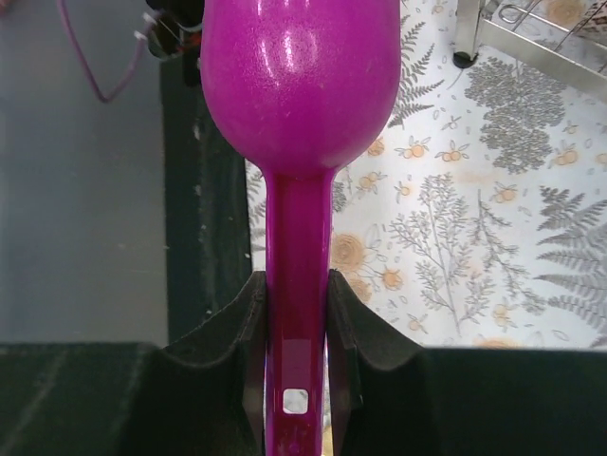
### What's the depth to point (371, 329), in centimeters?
8.8 cm

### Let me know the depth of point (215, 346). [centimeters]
7.6 cm

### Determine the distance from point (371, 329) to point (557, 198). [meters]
0.322 m

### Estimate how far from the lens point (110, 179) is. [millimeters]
529 mm

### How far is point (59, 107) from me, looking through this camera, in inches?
23.4 in

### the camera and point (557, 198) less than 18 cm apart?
Nope

